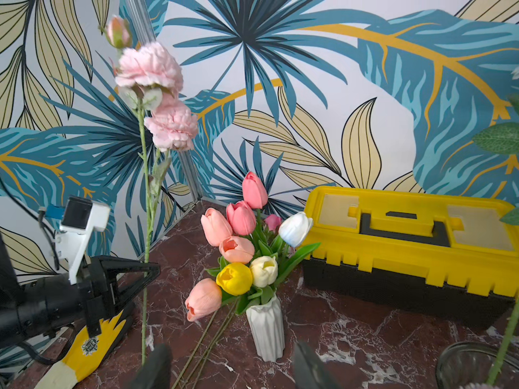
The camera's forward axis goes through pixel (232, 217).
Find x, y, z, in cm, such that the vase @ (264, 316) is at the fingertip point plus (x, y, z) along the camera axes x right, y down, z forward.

5.3, 10.2, 29.6

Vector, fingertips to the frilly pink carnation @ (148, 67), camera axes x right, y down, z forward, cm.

-8.4, -18.9, 15.2

